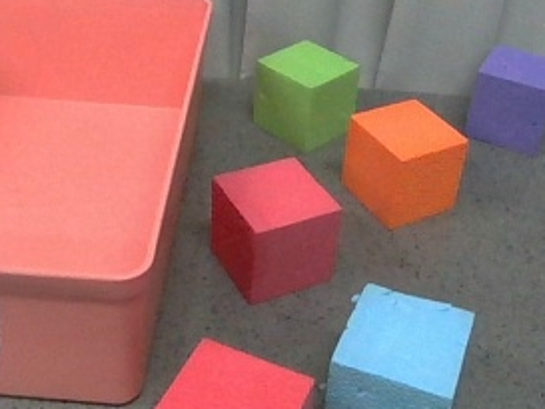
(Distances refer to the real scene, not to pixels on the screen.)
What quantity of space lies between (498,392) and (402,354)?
93 mm

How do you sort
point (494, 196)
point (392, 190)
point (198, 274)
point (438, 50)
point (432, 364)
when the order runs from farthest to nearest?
point (438, 50)
point (494, 196)
point (392, 190)
point (198, 274)
point (432, 364)

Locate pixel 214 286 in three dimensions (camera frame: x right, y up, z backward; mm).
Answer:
(-37, -51, -504)

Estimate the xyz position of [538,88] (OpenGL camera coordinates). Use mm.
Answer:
(208, 91, -625)

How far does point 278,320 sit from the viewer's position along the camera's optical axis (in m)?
0.49

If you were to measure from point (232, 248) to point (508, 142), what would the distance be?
0.936 ft

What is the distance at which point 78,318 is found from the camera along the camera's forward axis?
0.38m

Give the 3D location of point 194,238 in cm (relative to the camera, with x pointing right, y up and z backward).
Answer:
(-5.3, -2.3, -54.1)

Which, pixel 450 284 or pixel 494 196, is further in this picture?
pixel 494 196

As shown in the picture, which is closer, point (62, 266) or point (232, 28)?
point (62, 266)

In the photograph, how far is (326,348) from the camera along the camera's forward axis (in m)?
0.47

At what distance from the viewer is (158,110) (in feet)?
2.18

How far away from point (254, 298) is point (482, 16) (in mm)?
349

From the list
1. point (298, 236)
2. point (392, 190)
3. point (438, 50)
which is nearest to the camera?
point (298, 236)

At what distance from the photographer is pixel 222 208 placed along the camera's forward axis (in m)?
0.49

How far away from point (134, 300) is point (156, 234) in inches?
1.28

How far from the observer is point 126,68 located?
648mm

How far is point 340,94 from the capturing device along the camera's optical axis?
0.63 metres

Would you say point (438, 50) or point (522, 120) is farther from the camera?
point (438, 50)

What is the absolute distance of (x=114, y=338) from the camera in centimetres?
38.6

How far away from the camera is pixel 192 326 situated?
0.48m

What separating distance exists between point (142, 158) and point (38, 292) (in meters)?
0.26

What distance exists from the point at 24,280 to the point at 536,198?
0.40m
